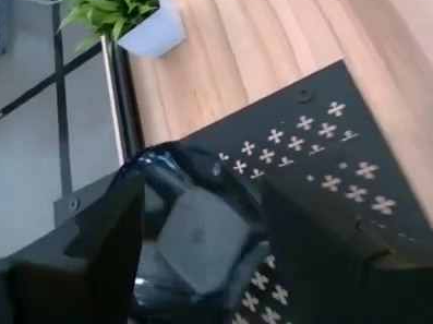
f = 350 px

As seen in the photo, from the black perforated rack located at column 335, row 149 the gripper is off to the left.
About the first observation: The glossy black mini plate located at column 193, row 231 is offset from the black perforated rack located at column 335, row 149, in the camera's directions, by 6 cm to the left, 4 cm down and 0 cm back.
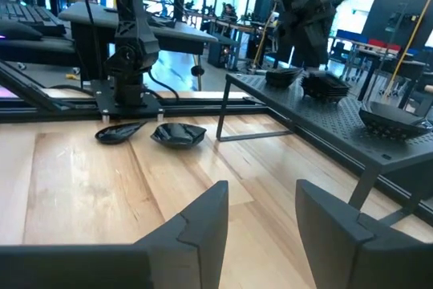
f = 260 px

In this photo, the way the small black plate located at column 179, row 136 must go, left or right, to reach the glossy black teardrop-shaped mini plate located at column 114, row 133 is left.
